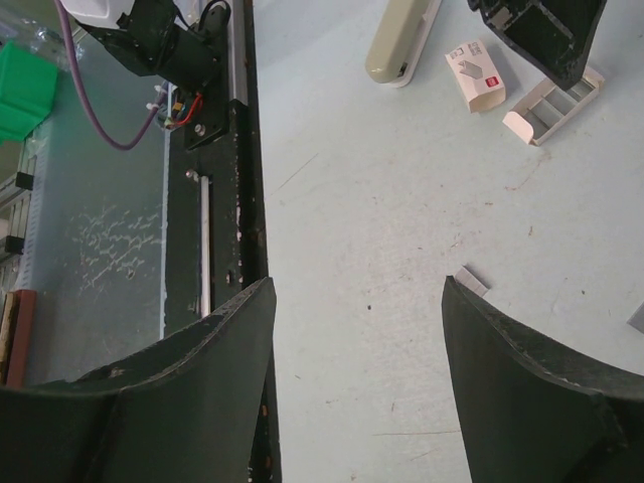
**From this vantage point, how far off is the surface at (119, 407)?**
about 56 mm

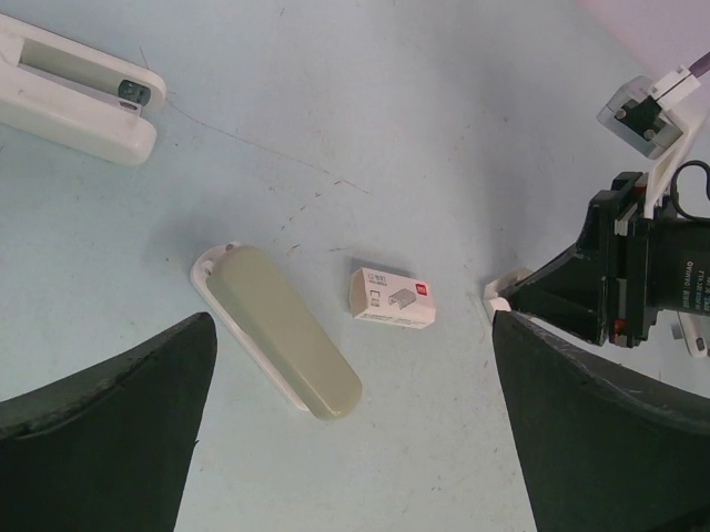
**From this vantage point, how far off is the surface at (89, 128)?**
about 221 mm

